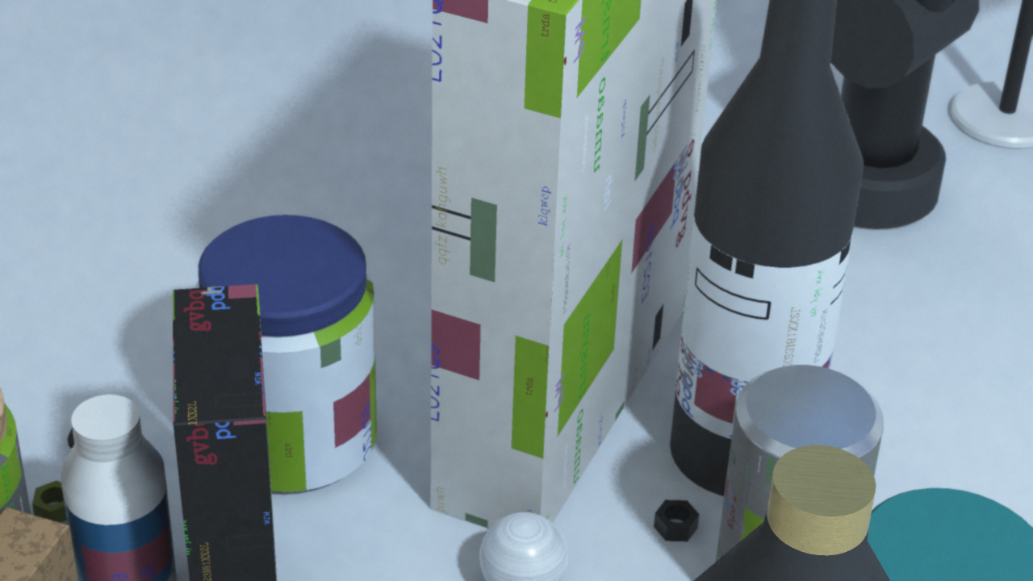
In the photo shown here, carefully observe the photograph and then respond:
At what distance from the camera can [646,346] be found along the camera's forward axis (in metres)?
1.080

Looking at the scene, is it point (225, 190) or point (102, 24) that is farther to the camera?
point (102, 24)

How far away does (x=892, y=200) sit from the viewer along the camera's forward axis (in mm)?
1187

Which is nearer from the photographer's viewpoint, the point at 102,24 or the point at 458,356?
the point at 458,356

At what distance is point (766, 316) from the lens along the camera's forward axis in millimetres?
944

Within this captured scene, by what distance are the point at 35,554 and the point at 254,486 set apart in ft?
0.349

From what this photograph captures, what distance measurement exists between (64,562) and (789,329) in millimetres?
351

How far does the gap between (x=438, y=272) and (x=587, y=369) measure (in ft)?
0.357

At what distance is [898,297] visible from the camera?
3.783 ft

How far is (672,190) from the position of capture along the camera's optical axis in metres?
1.037

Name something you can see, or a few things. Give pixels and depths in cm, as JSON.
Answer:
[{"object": "ball", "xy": [524, 549], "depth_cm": 93.4}, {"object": "box", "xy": [222, 434], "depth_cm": 82.1}]

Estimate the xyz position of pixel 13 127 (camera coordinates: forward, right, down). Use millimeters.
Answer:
(1262, -318, -103)

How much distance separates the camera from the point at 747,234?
0.919 meters

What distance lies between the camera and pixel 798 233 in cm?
91.4

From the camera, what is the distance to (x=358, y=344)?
973 mm

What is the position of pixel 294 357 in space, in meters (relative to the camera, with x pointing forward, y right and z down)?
(0.951, -0.106, 0.032)

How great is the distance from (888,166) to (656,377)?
0.215 metres
